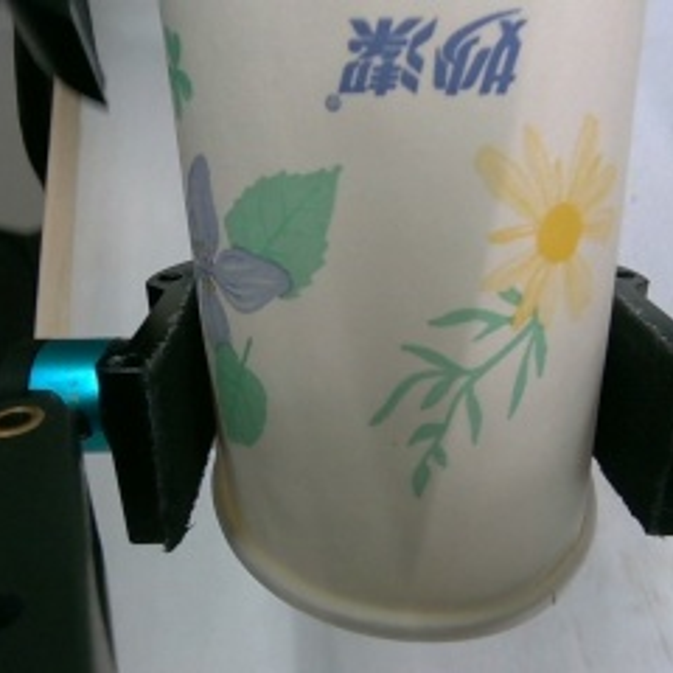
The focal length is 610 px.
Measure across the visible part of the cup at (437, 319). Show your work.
Physical size ≈ 5.5 cm
Opposite edges: (206, 319), (609, 319)
Apparent size = 609 - 206 = 403 px
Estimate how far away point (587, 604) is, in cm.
17.1
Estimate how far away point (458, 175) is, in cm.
6.5
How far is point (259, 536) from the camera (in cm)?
9.0
